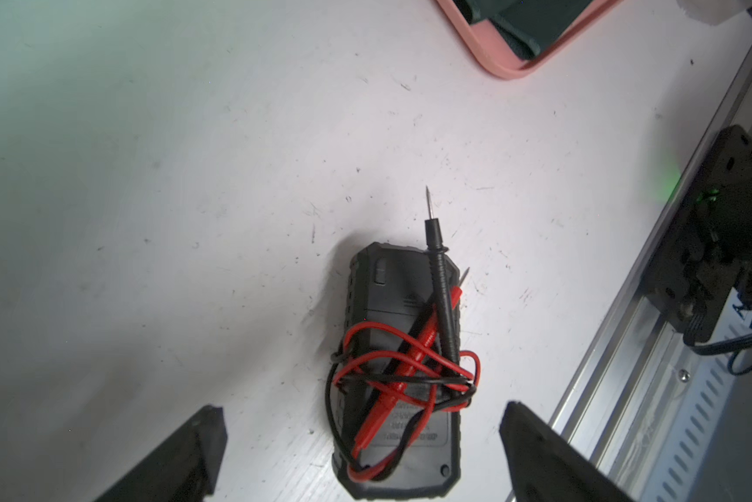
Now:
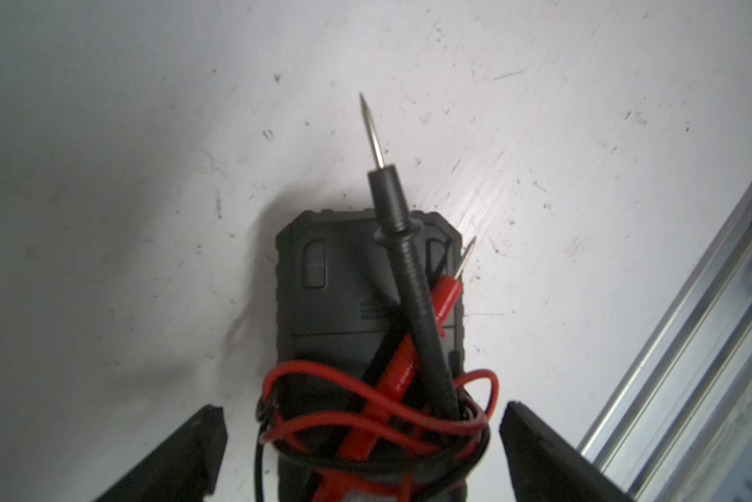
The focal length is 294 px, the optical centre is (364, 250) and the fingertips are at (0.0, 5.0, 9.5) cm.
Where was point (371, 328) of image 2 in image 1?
[408, 313]
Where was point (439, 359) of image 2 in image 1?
[451, 331]
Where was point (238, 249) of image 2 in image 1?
[320, 263]
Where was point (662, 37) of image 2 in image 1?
[568, 181]
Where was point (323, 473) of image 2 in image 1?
[381, 389]
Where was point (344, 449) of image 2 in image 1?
[395, 375]
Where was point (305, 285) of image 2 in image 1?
[375, 281]
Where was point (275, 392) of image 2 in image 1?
[351, 343]
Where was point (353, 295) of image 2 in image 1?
[400, 291]
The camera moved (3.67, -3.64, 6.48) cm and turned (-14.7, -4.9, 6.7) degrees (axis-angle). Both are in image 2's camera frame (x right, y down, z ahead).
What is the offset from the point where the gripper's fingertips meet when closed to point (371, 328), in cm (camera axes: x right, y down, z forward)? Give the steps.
Match in image 1: (408, 313)
Lens distortion: small
Corrected for the turn = (408, 313) rotated by (14.7, 4.9, -6.7) degrees = (436, 230)
Shift in y = 230 − 328 = -98 px
Pixels from centre = 230 − 250 = -20 px
Depth = (focal length × move down − pixels from centre × move ahead) / shift = (294 × (-3.64) − (-20) × 6.48) / (-98) = (-1070.16 − (-129.6)) / (-98) = -940.56 / (-98) = 9.6 cm
Right of the camera = (x − centre x) × depth / focal length = (371 − 364) × 9.6 / 294 = 0.2 cm
Down from the camera = (y − centre y) × depth / focal length = (328 − 250) × 9.6 / 294 = 2.5 cm
From the fingertips = (right, down, depth) − fingertips = (0.2, 2.5, 9.6) − (0.0, 5.0, 9.5) = (0.2, -2.5, 0.1) cm
Between the fingers? no
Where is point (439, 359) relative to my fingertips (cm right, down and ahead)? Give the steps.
Match in image 1: (451, 331)
Lens distortion: small
Corrected for the turn = (451, 331) rotated by (14.7, 4.9, -6.7) degrees = (480, 243)
Shift in y = 243 − 359 = -116 px
Pixels from centre = 243 − 250 = -7 px
Depth = (focal length × move down − pixels from centre × move ahead) / shift = (294 × (-3.64) − (-7) × 6.48) / (-116) = (-1070.16 − (-45.36)) / (-116) = -1024.8 / (-116) = 8.8 cm
Right of the camera ≈ 2.3 cm
Down from the camera ≈ 3.1 cm
From the fingertips = (right, down, depth) − fingertips = (2.3, 3.1, 8.8) − (0.0, 5.0, 9.5) = (2.3, -1.9, -0.7) cm
Between the fingers? no
